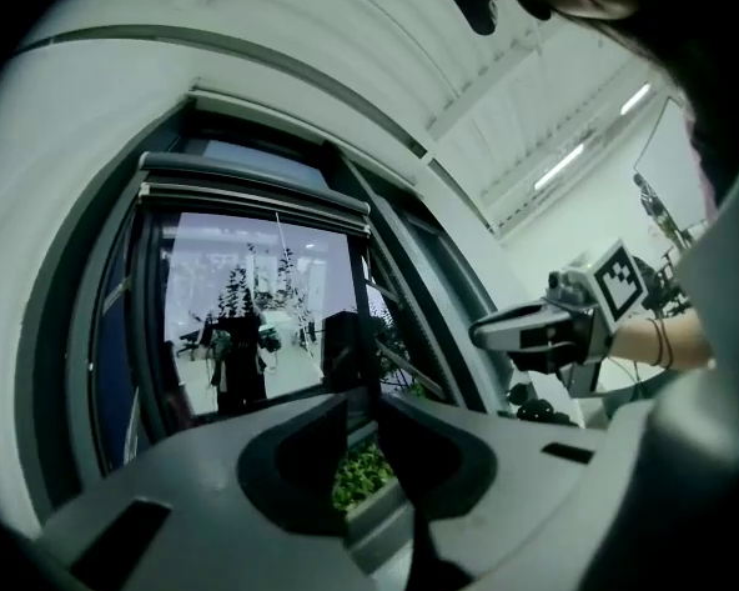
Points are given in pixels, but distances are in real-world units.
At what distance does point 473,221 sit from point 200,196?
57.96 inches

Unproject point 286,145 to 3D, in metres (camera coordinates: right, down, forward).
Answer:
(-0.477, -0.884, 0.873)

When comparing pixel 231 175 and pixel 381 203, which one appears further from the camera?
pixel 381 203

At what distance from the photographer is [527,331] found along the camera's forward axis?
145 millimetres

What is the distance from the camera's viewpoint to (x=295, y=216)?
0.475 m

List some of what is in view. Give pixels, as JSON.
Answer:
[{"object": "green plants", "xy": [361, 472]}]

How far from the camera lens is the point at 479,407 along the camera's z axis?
1.386ft

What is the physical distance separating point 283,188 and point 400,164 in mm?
1273

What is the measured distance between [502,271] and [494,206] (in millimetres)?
2349

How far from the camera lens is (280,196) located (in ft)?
1.474

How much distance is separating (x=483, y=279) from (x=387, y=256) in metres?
0.925

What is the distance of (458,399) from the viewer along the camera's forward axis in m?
0.438

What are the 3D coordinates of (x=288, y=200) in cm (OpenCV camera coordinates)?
(-22.0, -26.3, 46.1)

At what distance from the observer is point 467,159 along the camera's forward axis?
1.772m

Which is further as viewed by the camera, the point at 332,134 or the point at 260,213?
the point at 332,134

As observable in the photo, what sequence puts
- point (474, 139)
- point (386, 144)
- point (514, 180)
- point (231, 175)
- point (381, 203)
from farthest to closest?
1. point (514, 180)
2. point (474, 139)
3. point (386, 144)
4. point (381, 203)
5. point (231, 175)

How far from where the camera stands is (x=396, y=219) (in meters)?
0.697

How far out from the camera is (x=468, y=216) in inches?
48.40
